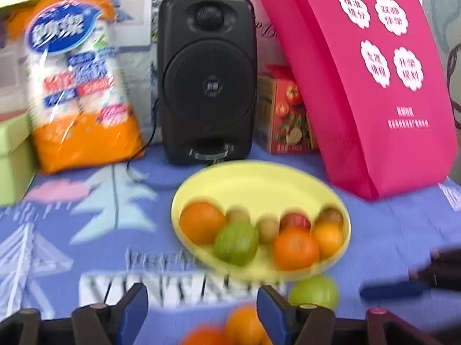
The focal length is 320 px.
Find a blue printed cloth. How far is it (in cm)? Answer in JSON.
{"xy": [87, 233], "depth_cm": 30.2}
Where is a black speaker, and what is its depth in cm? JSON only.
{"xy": [207, 32], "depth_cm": 34.1}
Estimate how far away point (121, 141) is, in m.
0.410
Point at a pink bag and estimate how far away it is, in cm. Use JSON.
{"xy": [347, 16], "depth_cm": 35.8}
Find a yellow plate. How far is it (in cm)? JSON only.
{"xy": [262, 187], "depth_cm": 38.0}
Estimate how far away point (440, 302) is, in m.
0.229
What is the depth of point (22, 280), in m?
0.243
